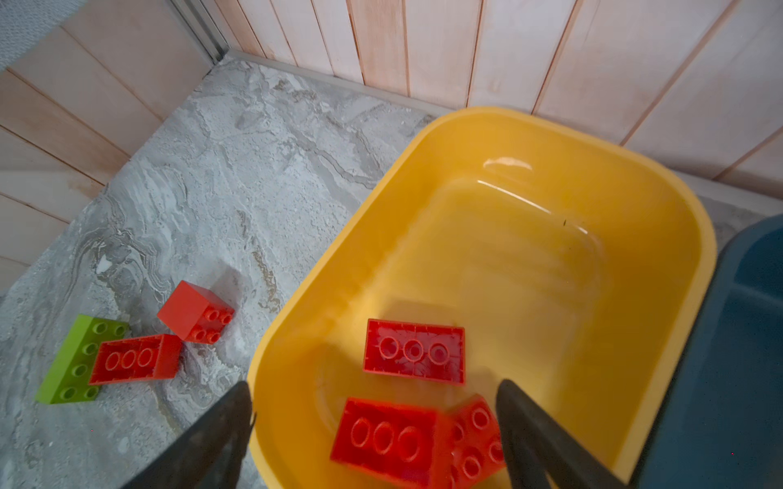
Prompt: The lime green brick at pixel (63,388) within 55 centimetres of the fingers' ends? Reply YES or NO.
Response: YES.

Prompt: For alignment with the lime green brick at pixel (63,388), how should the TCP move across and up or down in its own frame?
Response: Left: 25.0 centimetres, then down: 10.7 centimetres.

